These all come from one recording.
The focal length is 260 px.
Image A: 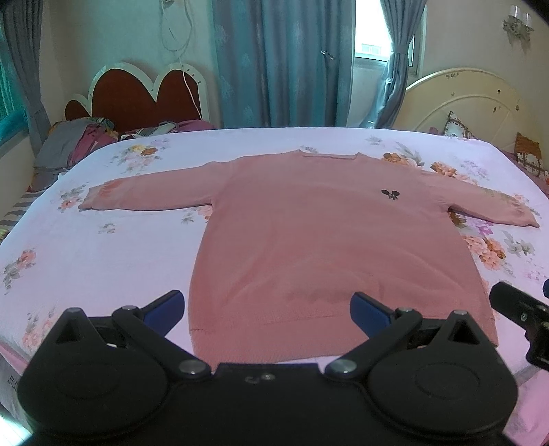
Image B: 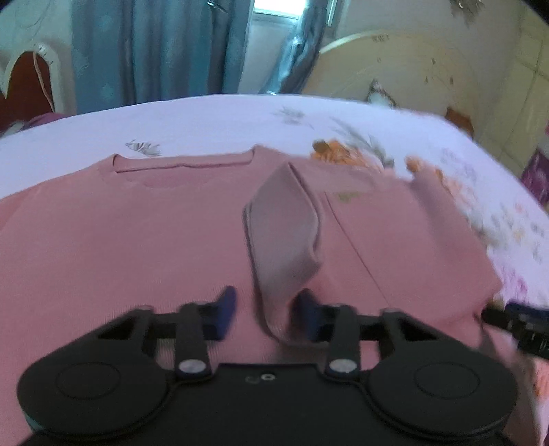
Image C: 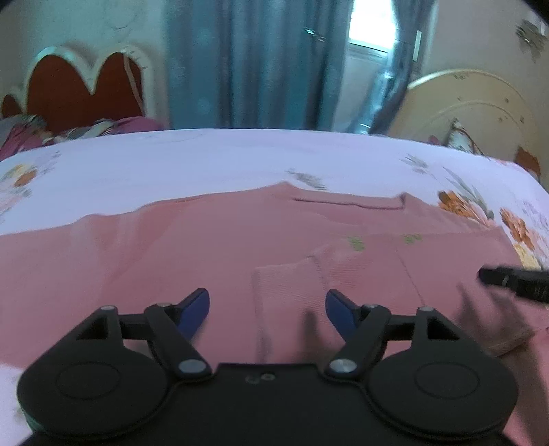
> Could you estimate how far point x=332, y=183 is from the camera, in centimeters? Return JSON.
{"result_cm": 34.0}
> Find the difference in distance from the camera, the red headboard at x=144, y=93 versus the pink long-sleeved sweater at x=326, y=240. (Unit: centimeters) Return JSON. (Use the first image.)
{"result_cm": 109.7}
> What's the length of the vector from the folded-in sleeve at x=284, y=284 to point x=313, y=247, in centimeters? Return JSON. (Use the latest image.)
{"result_cm": 5.5}
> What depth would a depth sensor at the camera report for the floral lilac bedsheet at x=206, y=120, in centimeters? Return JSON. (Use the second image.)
{"result_cm": 33.9}
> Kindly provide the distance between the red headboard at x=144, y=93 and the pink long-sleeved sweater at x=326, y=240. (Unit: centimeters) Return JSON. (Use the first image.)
{"result_cm": 182.1}
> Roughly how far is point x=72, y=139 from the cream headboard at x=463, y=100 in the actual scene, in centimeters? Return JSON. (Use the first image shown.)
{"result_cm": 283.8}
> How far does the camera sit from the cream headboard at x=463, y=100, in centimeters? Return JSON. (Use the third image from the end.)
{"result_cm": 124.8}
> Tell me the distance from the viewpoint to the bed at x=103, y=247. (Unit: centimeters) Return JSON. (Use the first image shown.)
{"result_cm": 43.5}
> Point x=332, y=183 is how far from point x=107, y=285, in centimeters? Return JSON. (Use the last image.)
{"result_cm": 29.9}
